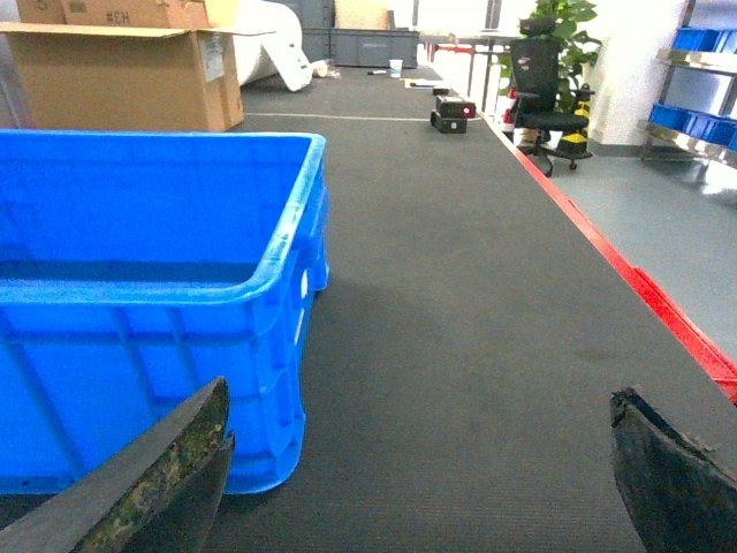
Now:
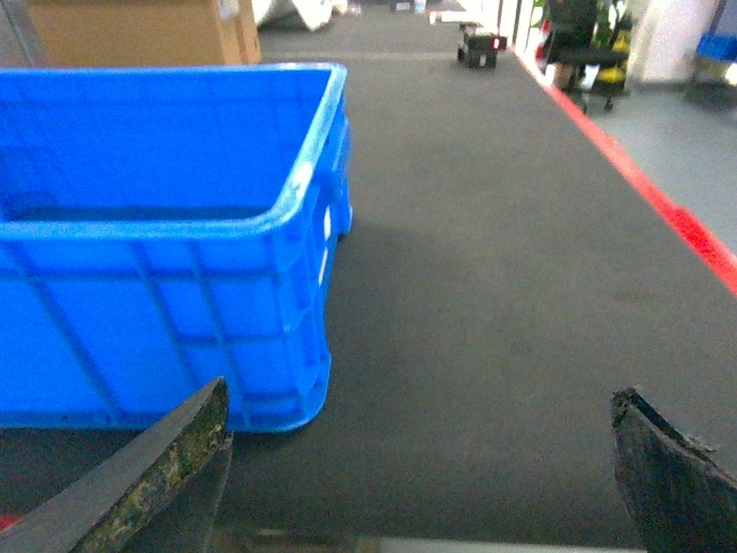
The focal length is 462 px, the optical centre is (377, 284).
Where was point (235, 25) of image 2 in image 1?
[219, 88]
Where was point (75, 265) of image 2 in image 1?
[55, 328]
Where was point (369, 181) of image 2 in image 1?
[345, 239]
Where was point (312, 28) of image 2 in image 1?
[293, 89]
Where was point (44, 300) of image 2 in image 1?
[19, 361]
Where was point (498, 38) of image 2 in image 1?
[467, 106]
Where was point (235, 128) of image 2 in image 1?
[216, 189]
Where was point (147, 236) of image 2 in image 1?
[131, 302]
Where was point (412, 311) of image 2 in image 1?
[386, 369]
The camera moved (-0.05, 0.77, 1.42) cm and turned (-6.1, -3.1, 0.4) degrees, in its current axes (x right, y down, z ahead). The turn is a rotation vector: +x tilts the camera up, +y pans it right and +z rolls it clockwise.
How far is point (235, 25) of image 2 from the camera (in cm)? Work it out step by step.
In image 1: (219, 88)
Lens distortion: small
With the camera's turn undone = (219, 88) rotated by (6.1, 3.1, -0.4) degrees = (237, 32)
Disparity in y = 32 − 25 = 7 px, too small to triangulate
Depth ≈ 109.6 cm
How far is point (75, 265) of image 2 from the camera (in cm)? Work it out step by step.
In image 1: (55, 328)
Lens distortion: small
With the camera's turn undone = (55, 328) rotated by (6.1, 3.1, -0.4) degrees = (92, 280)
Disparity in x = 92 − 75 = 17 px
Pixels from centre = 92 − 377 = -285 px
Depth = (focal length × move right − pixels from centre × move ahead) ÷ disparity = (462 × (-0.05) − (-285) × 1.42) ÷ 17 = (-23.1 − (-404.7)) ÷ 17 = 381.6 ÷ 17 = 22.4 cm
